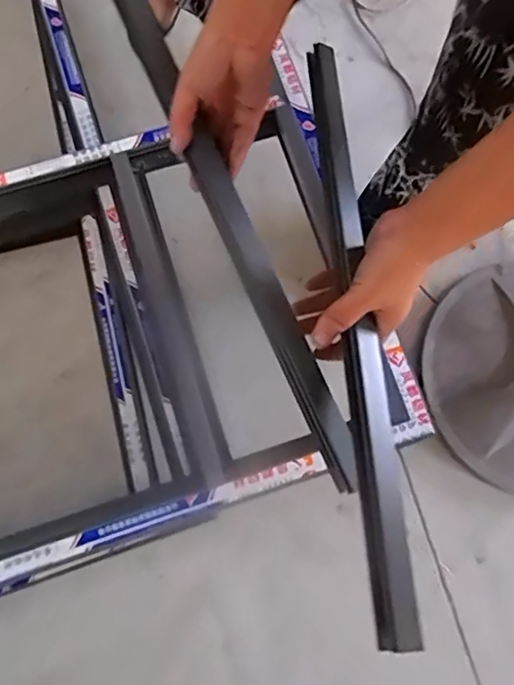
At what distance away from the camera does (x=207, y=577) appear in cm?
112.8

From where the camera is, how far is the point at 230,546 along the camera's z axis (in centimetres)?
114.1

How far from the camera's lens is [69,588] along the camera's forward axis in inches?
42.39

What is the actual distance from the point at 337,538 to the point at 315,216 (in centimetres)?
60.6

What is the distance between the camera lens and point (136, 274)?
1024 mm

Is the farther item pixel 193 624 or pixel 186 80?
pixel 193 624

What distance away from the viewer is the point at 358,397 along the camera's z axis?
0.477m

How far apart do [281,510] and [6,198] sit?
2.538ft

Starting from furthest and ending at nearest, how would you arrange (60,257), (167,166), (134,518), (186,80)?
1. (60,257)
2. (167,166)
3. (134,518)
4. (186,80)

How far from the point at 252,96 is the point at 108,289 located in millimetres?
670

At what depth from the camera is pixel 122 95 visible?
48.71 inches

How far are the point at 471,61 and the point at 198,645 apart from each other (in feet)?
3.352

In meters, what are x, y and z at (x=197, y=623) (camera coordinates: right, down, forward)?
(-0.110, 0.489, 1.110)

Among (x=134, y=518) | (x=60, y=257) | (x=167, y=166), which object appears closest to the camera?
(x=134, y=518)

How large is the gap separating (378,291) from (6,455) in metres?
0.913

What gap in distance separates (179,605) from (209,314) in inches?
21.03

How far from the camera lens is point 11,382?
1151mm

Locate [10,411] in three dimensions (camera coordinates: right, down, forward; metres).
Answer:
(-0.485, 0.129, 1.144)

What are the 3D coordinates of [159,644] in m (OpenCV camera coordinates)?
(-0.173, 0.515, 1.089)

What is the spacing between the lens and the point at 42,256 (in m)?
1.222

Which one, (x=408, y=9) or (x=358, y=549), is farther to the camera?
(x=408, y=9)

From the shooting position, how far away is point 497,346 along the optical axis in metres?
1.128
